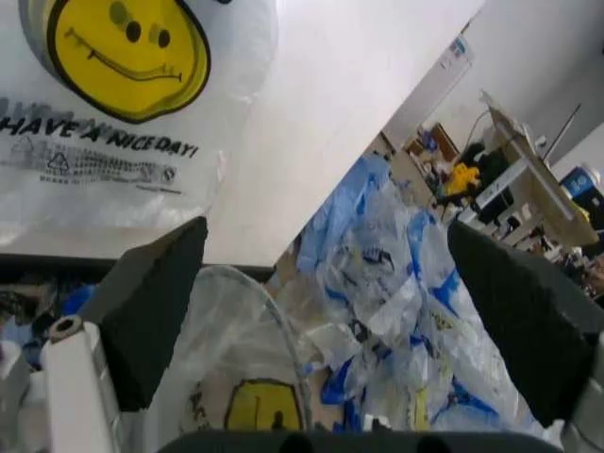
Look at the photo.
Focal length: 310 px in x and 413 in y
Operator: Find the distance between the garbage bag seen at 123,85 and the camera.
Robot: The camera is 312 millimeters from the garbage bag seen at 123,85.
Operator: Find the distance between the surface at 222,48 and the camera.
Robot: The camera is 356 millimeters from the surface at 222,48.
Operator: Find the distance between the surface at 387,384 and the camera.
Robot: The camera is 817 millimeters from the surface at 387,384.
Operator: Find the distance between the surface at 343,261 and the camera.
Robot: The camera is 912 millimeters from the surface at 343,261.
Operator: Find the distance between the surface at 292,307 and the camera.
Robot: The camera is 831 millimeters from the surface at 292,307.
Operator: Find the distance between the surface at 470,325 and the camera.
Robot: The camera is 892 millimeters from the surface at 470,325.
